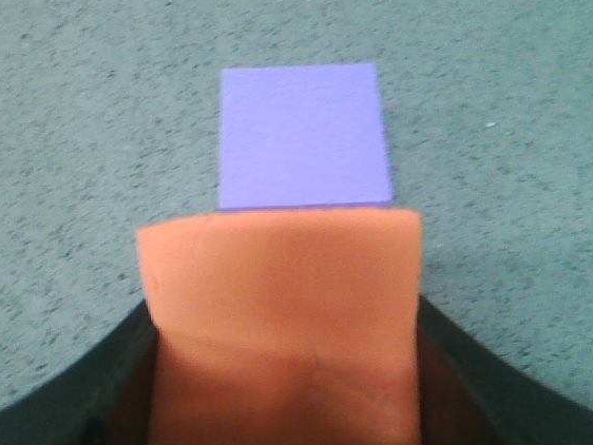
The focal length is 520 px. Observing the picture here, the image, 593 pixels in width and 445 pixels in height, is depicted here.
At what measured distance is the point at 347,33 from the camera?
0.288 m

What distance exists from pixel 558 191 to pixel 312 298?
0.195 m

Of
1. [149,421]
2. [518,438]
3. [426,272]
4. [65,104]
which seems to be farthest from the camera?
[65,104]

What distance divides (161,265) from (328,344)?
0.035 m

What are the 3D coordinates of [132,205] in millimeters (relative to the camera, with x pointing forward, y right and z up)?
(244, -78, 8)

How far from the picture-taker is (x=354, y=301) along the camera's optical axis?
9.9 cm

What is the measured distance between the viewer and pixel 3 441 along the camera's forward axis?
6.5 centimetres

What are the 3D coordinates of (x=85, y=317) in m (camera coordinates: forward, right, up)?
(0.221, -0.090, -0.041)

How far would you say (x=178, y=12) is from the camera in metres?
0.294

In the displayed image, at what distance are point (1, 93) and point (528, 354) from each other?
0.283 m

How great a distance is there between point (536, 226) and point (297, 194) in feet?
0.415

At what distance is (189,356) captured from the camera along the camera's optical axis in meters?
0.098

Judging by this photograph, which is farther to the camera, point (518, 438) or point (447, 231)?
point (447, 231)

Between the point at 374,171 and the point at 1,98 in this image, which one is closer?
the point at 374,171

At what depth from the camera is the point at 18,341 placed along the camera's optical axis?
21.7 cm

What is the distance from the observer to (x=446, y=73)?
0.277 metres

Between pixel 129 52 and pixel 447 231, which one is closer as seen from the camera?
pixel 447 231

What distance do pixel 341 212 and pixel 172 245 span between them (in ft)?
0.109

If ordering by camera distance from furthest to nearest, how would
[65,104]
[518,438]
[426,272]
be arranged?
[65,104]
[426,272]
[518,438]

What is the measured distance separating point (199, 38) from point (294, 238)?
222 mm

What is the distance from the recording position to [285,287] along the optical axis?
0.323 ft

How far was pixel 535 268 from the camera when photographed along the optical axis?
23.3 cm

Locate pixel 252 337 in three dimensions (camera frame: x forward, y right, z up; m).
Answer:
(0.098, -0.008, -0.022)
